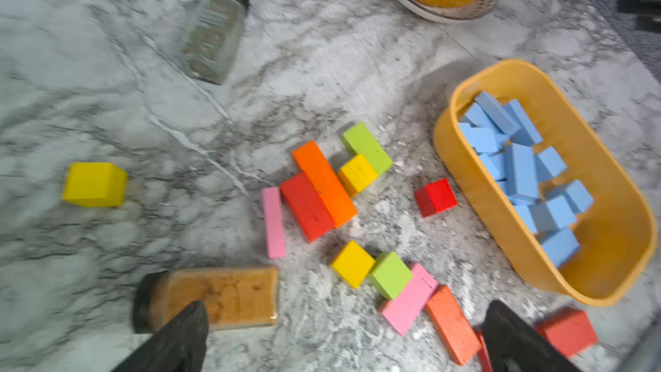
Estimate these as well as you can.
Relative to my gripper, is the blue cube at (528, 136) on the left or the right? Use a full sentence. With respect to the fingers, the blue cube at (528, 136) is located on the right.
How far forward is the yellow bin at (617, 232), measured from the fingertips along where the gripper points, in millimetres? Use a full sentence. For the fingertips to be even with the yellow bin at (617, 232), the arm must advance 176 mm.
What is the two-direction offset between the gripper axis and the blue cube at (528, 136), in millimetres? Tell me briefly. Move 239 mm right and 54 mm down.
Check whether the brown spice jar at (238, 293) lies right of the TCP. nope
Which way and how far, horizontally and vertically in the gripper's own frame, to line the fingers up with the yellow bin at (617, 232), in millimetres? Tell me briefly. Shift 304 mm right and 122 mm down.
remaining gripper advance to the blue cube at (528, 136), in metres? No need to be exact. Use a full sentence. Counting only the direction the gripper points, the blue cube at (528, 136) is ahead of the jaw tips by 0.27 m.
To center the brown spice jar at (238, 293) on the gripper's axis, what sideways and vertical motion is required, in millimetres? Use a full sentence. It's 79 mm left and 100 mm down in the gripper's frame.
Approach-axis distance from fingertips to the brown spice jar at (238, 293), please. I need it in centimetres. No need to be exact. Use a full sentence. Counting only the direction the gripper points, the brown spice jar at (238, 293) is ahead of the jaw tips by 9 cm.
